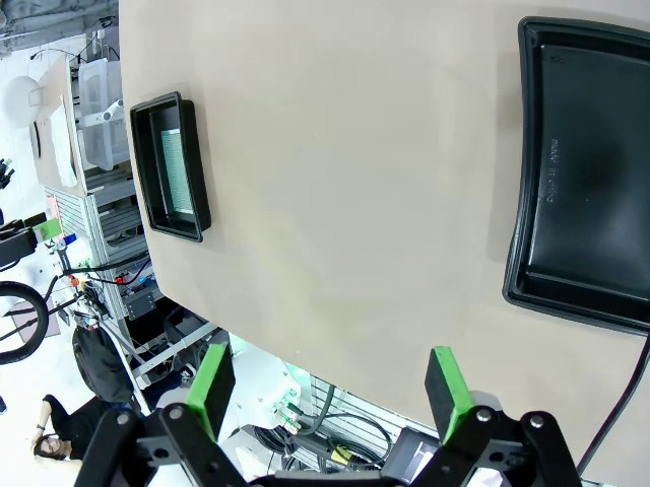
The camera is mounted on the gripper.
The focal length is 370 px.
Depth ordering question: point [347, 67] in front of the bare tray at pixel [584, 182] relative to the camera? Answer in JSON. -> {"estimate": false}
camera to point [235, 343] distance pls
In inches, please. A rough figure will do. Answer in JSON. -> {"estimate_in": 31}
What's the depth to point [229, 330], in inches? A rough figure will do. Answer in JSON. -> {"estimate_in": 21}
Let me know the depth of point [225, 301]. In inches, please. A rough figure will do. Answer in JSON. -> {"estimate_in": 20}
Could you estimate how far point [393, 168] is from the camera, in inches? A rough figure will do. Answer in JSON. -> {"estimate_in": 11}
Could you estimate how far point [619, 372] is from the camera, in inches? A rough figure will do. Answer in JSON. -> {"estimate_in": 8}
